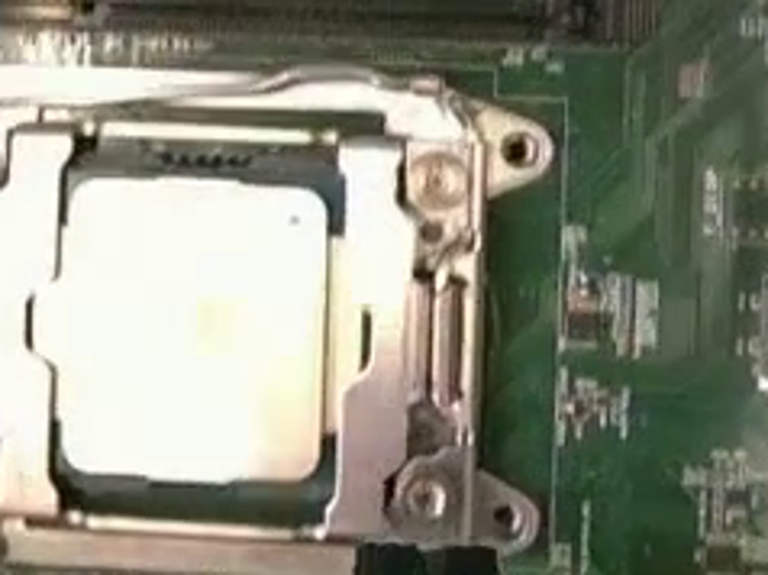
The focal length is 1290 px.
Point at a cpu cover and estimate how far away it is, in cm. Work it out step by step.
Location: (211, 114)
Edge pixels: (207, 534), (212, 72)
Apparent size = √((212 - 207)² + (534 - 72)²) = 462 px
Real size ≈ 6.9 cm
Distance = focal length × real size / apparent size = 1290 × 6.9 / 462 = 19.3 cm
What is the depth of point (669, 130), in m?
0.193
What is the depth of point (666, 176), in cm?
19.3
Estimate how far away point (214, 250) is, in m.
0.187
